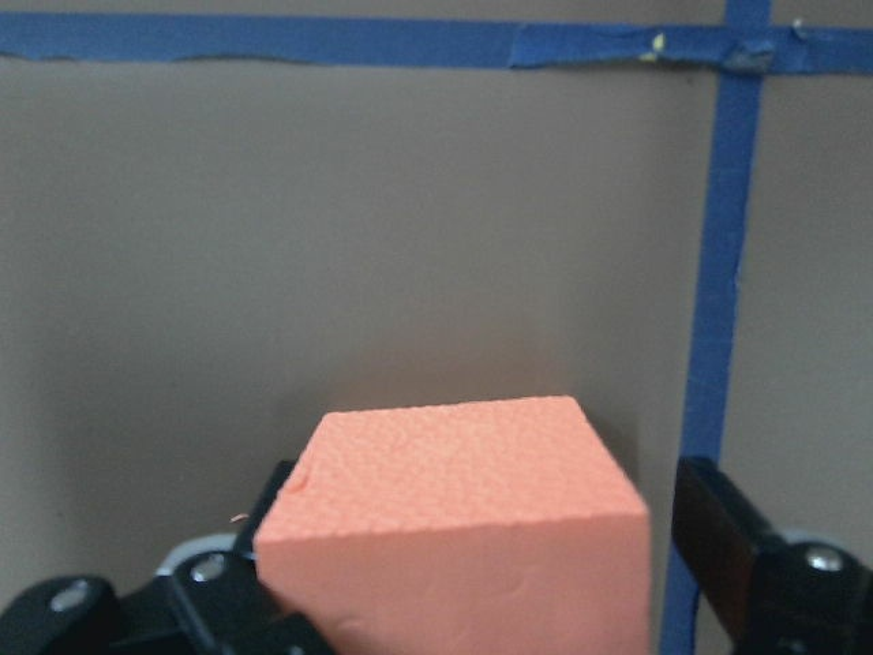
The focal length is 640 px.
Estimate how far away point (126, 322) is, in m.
0.148
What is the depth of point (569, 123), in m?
0.140
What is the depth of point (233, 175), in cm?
14.2
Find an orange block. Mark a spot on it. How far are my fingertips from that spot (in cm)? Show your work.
Where the fingertips would meet: at (493, 480), depth ≈ 15.9 cm
Orange block: at (471, 528), depth ≈ 9.4 cm
Ahead = object depth − fingertip depth = 9.4 − 15.9 = -6.5 cm
Right of the fingertips ≈ -0.8 cm
Down from the fingertips ≈ -0.9 cm
Total distance = √(ahead² + right² + down²) = √((-6.5)² + (-0.8)² + (-0.9)²) = 6.6 cm
